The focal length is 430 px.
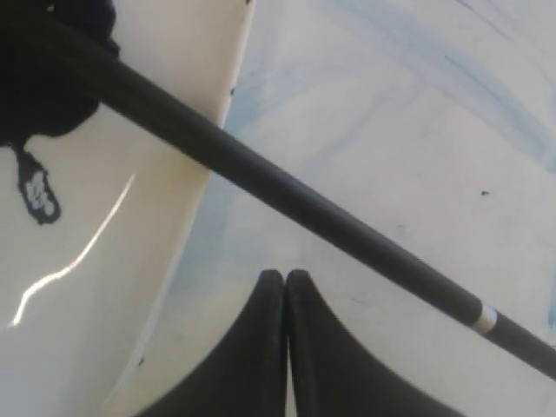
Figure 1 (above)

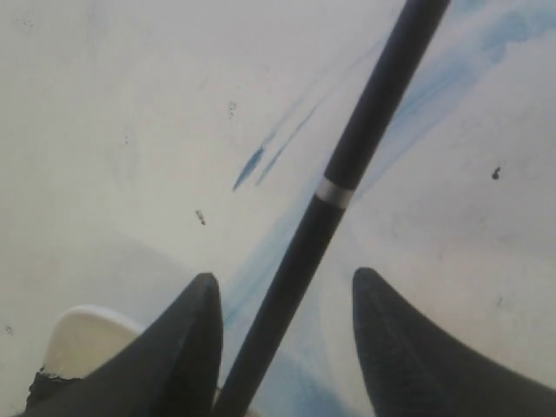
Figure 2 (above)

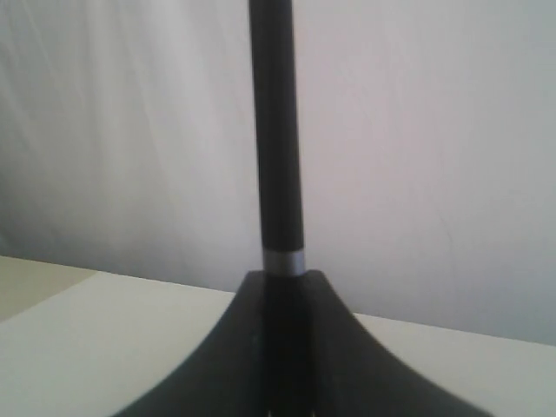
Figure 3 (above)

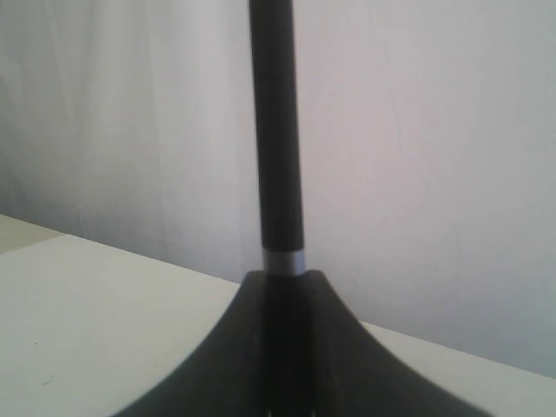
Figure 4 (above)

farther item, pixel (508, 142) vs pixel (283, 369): Pixel (508, 142)
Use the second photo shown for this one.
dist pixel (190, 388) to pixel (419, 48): 11.5 cm
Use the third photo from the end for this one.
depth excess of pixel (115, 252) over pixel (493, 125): 8.4 cm
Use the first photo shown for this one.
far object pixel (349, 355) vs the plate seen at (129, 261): The plate seen at (129, 261)
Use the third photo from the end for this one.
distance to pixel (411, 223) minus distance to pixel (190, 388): 5.5 cm
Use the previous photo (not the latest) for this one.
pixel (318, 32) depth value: 60.7 cm
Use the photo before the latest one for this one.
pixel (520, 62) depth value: 48.4 cm
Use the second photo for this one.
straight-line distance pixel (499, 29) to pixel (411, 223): 6.3 cm
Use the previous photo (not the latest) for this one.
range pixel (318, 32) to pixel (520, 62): 26.0 cm
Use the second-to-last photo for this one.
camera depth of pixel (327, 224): 70.3 cm
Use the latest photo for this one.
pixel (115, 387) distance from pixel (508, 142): 51.6 cm
